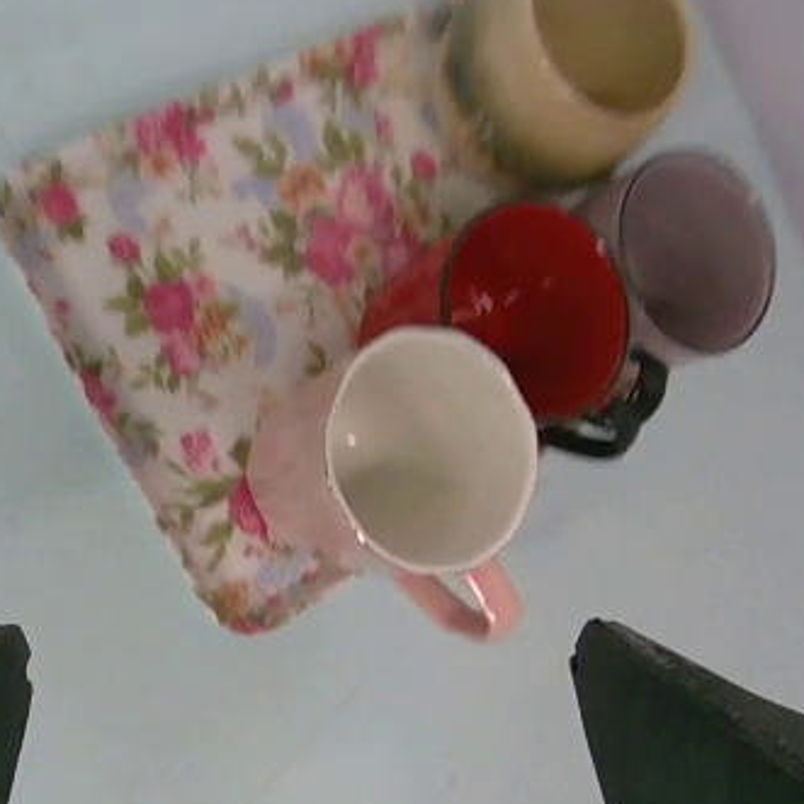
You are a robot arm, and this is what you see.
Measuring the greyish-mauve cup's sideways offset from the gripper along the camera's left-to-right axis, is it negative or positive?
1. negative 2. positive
2
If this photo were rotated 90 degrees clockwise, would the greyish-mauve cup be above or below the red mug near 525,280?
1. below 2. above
1
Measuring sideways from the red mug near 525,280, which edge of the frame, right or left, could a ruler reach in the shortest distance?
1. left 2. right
2
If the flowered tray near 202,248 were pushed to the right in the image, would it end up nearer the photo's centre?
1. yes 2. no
1
